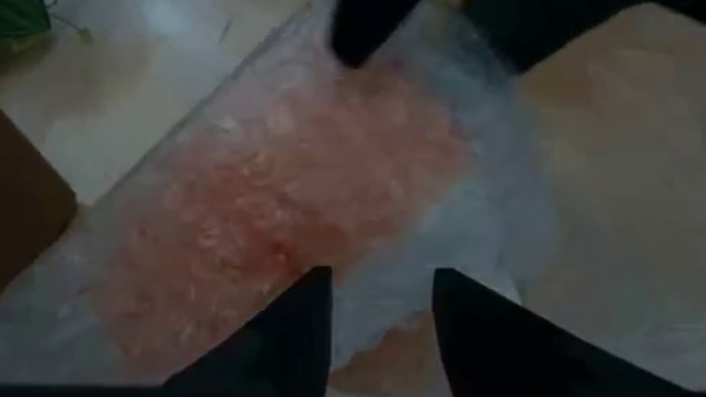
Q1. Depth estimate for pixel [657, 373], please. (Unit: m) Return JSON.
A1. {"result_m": 0.158}

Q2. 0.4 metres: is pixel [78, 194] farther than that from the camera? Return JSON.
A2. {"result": false}

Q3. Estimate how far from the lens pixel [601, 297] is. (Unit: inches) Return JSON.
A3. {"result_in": 6.9}

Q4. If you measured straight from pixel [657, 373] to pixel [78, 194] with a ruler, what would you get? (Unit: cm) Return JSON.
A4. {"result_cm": 25.6}

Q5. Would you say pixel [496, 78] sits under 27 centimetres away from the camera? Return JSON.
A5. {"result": true}

